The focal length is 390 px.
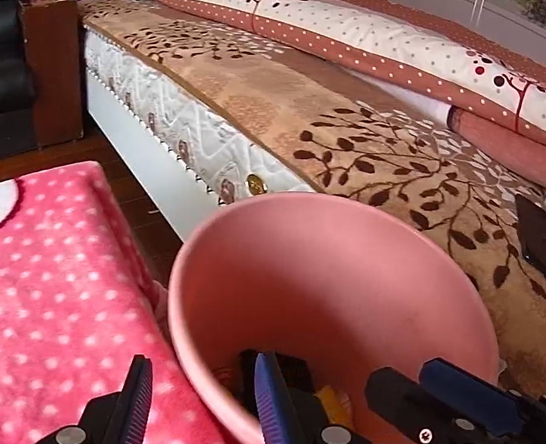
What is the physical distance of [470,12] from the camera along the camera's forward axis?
214.9cm

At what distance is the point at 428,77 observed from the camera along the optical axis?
55.9 centimetres

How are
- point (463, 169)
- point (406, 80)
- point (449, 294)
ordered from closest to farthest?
1. point (449, 294)
2. point (463, 169)
3. point (406, 80)

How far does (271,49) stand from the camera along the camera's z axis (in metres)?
0.760

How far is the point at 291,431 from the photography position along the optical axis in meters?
0.081

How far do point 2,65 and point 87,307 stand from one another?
1.229 meters

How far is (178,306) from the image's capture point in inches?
7.78

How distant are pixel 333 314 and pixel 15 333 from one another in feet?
0.956

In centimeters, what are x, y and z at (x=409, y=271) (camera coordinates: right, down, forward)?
(12.1, 4.0, 32.2)

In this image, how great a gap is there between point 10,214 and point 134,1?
1293mm

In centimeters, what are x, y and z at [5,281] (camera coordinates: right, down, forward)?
(-18.8, 3.8, 22.3)

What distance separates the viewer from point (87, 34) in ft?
3.598

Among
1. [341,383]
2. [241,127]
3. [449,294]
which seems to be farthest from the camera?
[241,127]

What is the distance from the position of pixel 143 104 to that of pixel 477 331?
0.817 metres

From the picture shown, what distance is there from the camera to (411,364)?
0.320 meters

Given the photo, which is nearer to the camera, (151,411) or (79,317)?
(151,411)

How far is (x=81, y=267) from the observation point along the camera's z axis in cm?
24.3

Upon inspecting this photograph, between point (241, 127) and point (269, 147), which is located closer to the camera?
point (269, 147)

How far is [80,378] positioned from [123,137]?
963 millimetres

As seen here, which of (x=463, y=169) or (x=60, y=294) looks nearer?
(x=60, y=294)

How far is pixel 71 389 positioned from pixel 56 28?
49.12 inches

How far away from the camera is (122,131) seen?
3.359 feet

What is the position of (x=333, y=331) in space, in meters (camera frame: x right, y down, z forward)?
(0.066, 0.112, 0.390)
